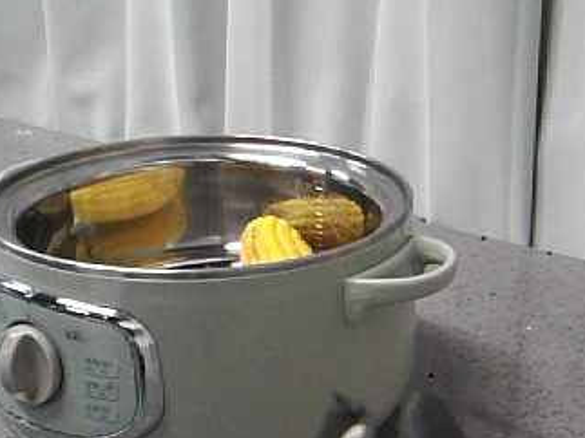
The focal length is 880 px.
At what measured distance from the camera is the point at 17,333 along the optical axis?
437 millimetres

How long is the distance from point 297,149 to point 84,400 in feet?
0.779

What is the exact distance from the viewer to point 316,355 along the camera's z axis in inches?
17.10

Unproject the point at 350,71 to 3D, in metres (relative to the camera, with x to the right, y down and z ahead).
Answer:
(0.059, -0.150, 0.897)

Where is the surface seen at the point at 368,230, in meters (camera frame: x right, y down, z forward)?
(0.046, 0.007, 0.531)

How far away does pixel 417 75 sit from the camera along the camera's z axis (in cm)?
82.7

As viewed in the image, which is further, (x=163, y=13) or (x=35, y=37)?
(x=35, y=37)

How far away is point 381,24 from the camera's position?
84.5 cm

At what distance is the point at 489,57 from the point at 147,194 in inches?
13.43

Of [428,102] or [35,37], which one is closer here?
[428,102]

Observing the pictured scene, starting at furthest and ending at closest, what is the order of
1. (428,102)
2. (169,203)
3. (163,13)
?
(163,13) → (428,102) → (169,203)

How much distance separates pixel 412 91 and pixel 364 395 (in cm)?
43.7

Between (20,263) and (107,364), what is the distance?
0.217 feet

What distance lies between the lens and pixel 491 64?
0.765m

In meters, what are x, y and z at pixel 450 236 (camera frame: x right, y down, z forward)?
(0.148, 0.016, 0.821)

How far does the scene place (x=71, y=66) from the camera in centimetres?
113.6

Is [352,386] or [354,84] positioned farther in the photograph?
[354,84]

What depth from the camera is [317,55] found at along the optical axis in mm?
911

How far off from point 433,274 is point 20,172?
9.81 inches

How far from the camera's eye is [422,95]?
827 millimetres

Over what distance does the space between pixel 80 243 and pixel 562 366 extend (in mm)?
325

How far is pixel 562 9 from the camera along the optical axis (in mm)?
729

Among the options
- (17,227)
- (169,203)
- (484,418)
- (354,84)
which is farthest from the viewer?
(354,84)
